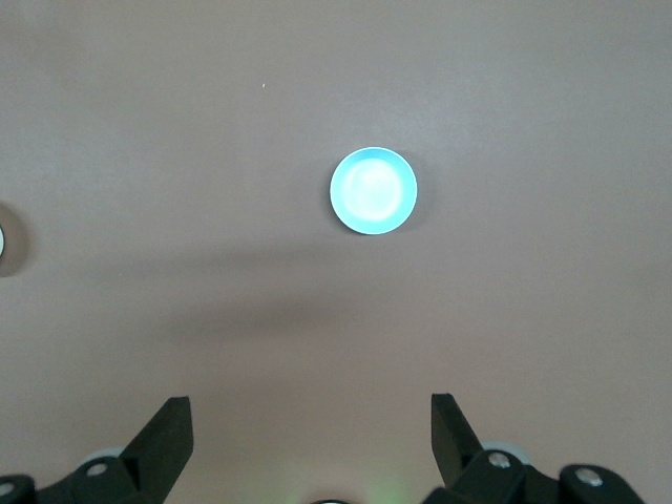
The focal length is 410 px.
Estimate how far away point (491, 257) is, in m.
0.615
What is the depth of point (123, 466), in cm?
10.8
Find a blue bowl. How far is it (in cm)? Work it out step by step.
Position in the image: (373, 190)
Opposite edges: (330, 191), (417, 191)
Span in pixels = 417 - 330 = 87 px
True span ≈ 12.3 cm
Depth = focal length · true span / span in pixels = 410 · 12.3 / 87 = 58.0 cm
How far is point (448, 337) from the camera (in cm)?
63.8
